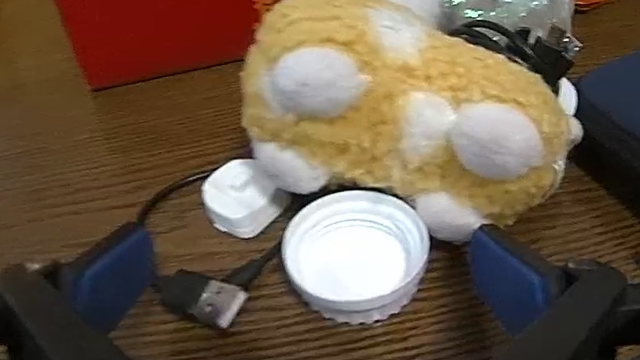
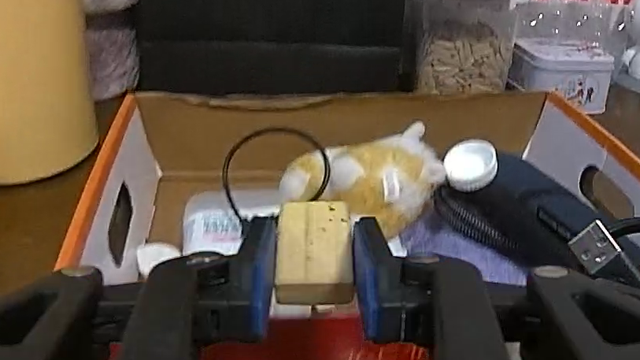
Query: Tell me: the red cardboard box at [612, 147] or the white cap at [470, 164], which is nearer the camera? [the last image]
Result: Looks like the white cap.
